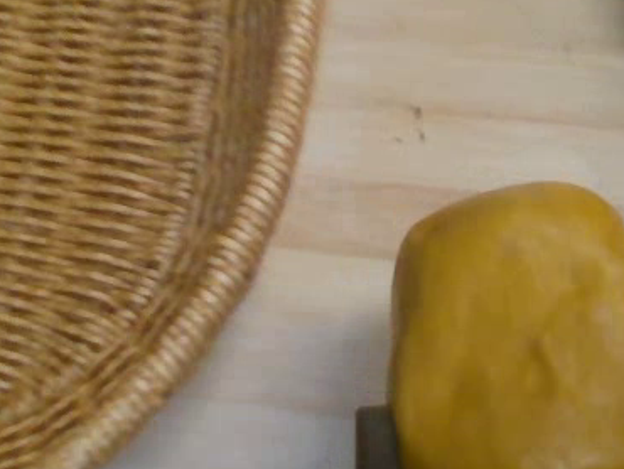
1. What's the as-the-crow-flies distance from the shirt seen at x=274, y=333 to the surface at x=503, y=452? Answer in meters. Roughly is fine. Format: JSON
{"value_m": null}
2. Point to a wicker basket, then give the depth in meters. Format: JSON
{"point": [24, 167], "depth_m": 0.32}
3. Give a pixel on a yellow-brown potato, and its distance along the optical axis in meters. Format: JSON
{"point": [532, 388], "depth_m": 0.16}
